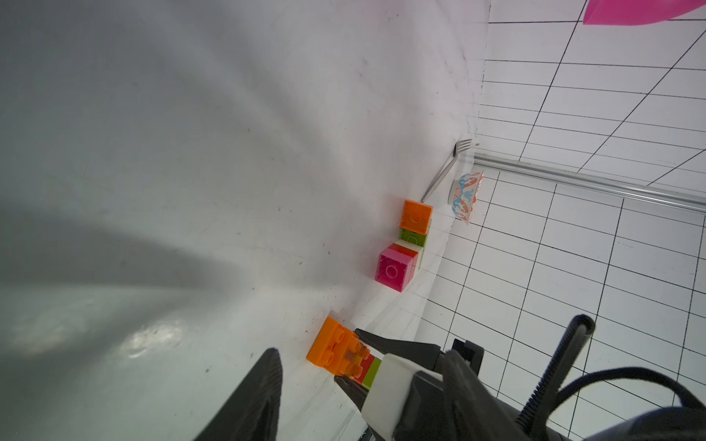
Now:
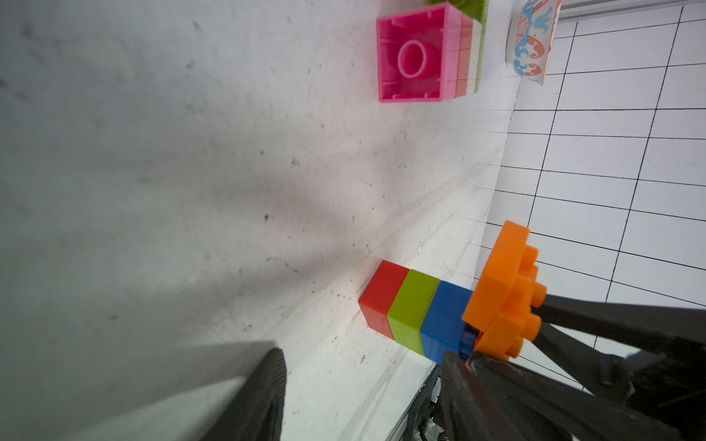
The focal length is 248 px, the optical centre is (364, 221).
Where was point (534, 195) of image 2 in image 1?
[463, 285]
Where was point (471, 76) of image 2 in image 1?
[416, 269]
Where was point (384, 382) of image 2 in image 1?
[347, 421]
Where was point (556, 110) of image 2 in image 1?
[482, 227]
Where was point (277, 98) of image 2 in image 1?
[348, 304]
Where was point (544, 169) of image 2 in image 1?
[471, 267]
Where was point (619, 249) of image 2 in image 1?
[513, 337]
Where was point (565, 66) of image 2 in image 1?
[490, 198]
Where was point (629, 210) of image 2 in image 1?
[521, 309]
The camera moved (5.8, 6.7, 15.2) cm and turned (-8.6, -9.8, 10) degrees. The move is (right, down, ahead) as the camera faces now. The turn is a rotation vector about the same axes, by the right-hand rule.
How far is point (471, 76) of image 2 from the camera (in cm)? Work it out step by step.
Match in image 1: (416, 269)
Lens distortion: small, but non-square pixels can throw off triangulation
Depth: about 13.3 cm
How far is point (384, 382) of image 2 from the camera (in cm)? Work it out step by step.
Match in image 1: (347, 421)
Lens distortion: small, but non-square pixels can throw off triangulation
Depth: about 21.1 cm
